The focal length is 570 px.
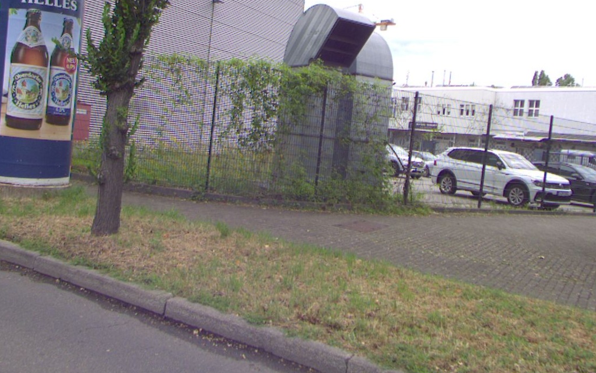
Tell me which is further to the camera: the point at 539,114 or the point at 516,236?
the point at 539,114

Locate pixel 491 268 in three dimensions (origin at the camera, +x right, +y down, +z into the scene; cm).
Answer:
(269, 109, 811)

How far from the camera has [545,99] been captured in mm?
71976

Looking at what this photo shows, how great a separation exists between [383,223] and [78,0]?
670cm

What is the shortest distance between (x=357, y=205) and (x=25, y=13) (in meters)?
7.27

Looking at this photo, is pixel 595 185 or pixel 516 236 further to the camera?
pixel 595 185

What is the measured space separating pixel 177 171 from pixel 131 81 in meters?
6.24

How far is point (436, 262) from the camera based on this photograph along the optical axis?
8202mm

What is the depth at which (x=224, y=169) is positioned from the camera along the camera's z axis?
13.3 metres

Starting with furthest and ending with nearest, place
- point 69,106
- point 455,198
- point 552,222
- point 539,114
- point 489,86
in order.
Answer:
point 489,86 → point 539,114 → point 455,198 → point 552,222 → point 69,106

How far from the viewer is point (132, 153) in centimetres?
667

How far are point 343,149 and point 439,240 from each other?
10.3 ft

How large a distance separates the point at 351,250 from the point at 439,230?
346cm

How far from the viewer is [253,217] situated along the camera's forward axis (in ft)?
33.6

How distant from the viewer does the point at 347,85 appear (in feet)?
39.3

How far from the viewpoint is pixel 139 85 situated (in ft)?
21.3

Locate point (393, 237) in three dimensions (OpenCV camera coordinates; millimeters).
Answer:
(1612, 826, 9782)

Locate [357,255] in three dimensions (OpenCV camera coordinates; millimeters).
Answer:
(737, 824, 7199)

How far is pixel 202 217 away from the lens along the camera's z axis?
972cm

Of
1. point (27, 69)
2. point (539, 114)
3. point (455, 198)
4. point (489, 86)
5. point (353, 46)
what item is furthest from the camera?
point (489, 86)

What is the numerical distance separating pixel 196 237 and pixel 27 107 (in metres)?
3.50

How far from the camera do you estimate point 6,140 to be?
27.7 feet

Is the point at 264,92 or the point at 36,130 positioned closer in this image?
the point at 36,130
